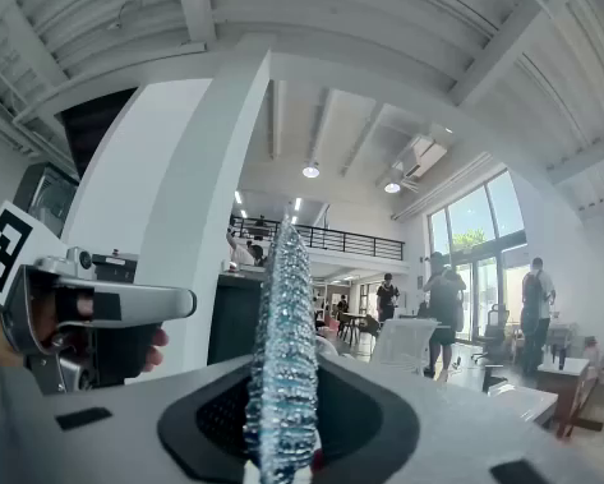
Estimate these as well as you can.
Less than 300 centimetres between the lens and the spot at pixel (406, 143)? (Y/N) N
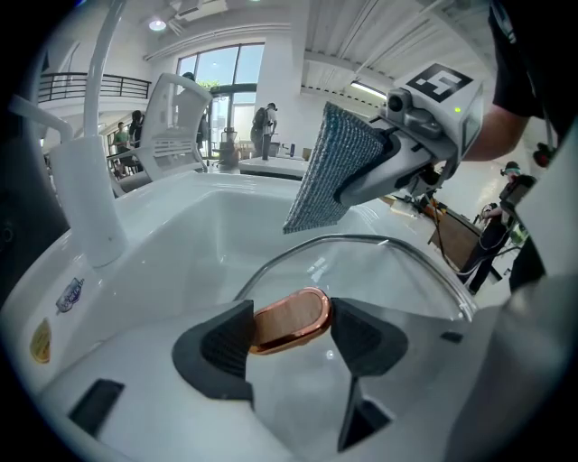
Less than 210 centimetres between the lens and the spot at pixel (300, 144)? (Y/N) N
